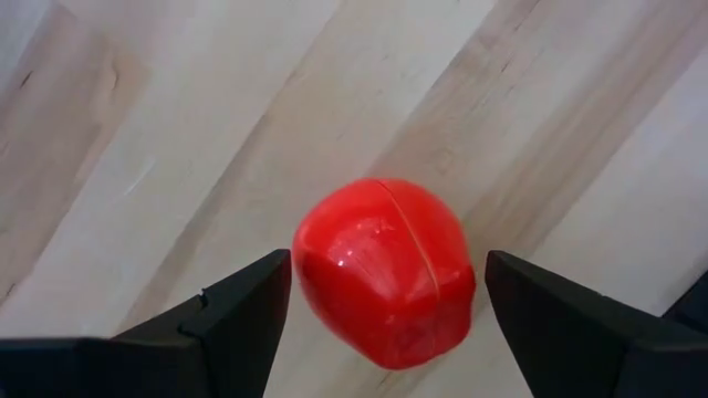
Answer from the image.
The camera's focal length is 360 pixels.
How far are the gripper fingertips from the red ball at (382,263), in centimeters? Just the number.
1.4
